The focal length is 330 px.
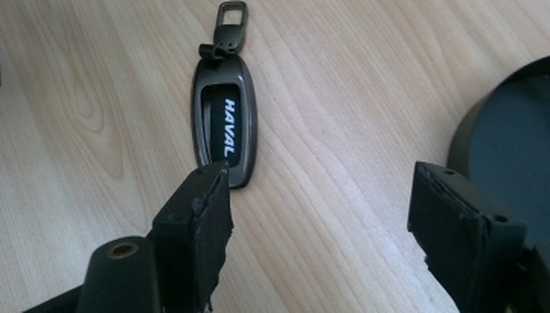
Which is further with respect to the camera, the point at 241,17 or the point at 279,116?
the point at 241,17

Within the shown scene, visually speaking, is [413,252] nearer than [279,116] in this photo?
Yes

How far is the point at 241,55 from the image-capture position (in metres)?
0.235

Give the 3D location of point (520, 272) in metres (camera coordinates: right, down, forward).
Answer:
(0.049, 0.023, 0.063)

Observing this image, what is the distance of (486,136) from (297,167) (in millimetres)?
123

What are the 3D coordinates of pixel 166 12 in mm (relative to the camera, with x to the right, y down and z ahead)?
(-79, -105, 250)

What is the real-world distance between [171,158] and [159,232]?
0.158 m

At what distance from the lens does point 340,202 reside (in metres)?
0.203

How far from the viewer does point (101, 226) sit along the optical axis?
21.2 centimetres

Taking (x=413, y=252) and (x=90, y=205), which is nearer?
(x=413, y=252)

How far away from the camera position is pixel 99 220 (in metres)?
0.214

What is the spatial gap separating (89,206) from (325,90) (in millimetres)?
171

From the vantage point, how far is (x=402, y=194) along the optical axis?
201mm

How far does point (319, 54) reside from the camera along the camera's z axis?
23.1cm

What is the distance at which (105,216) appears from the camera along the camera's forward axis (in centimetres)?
21.4

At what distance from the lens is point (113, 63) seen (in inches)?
9.54

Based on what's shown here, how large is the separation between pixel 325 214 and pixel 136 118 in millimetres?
142

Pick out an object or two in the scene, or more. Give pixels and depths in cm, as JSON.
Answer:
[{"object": "fob", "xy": [224, 127], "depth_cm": 20.7}]
